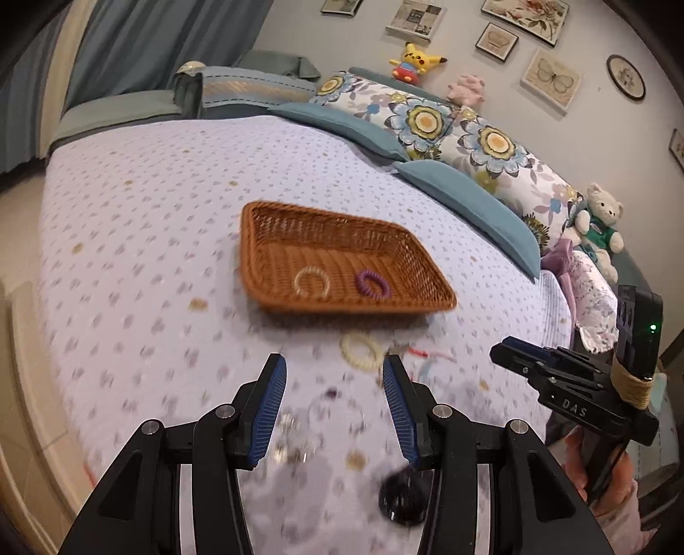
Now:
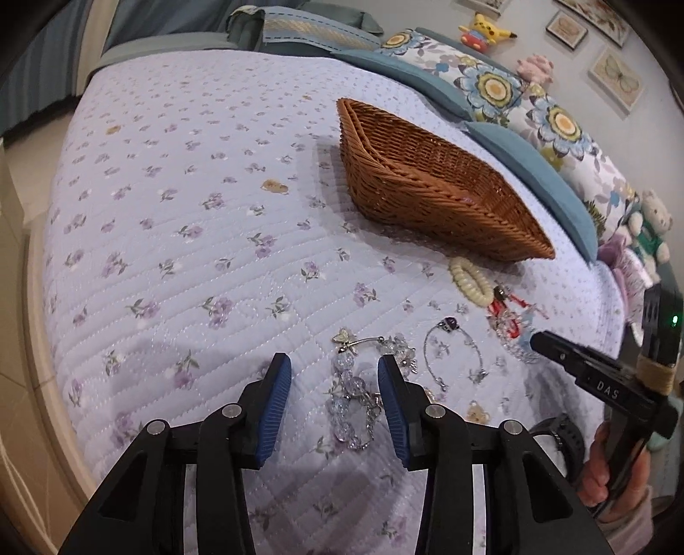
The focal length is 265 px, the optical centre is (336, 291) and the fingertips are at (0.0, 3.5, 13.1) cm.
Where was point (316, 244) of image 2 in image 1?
[226, 352]
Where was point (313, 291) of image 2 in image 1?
[220, 390]
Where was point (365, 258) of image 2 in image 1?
[262, 354]
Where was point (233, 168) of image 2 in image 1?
[168, 291]
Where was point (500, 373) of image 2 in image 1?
[384, 423]
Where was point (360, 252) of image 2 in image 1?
[259, 349]
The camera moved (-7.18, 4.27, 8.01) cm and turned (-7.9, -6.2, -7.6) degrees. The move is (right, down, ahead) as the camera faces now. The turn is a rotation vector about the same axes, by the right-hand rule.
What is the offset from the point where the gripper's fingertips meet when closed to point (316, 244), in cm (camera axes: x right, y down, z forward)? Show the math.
Same point in image 1: (226, 352)
Lens distortion: too large to triangulate
Depth ≈ 17.6 cm
Right of the camera = (x - centre x) · depth / focal length = (316 - 336) · 17.6 / 265 = -1.3 cm
Down from the camera = (y - centre y) · depth / focal length = (244 - 291) · 17.6 / 265 = -3.1 cm
From the fingertips = (right, down, depth) - fingertips = (-1.3, -3.1, 17.6) - (0.0, 3.5, 13.1) = (-1.3, -6.6, 4.5) cm
Between the fingers? no
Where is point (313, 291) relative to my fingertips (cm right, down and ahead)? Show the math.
Same point in image 1: (220, 390)
Lens distortion: too large to triangulate
Depth ≈ 15.3 cm
Right of the camera = (x - centre x) · depth / focal length = (313 - 336) · 15.3 / 265 = -1.3 cm
Down from the camera = (y - centre y) · depth / focal length = (291 - 291) · 15.3 / 265 = 0.0 cm
From the fingertips = (right, down, depth) - fingertips = (-1.3, 0.0, 15.3) - (0.0, 3.5, 13.1) = (-1.3, -3.5, 2.2) cm
Between the fingers? no
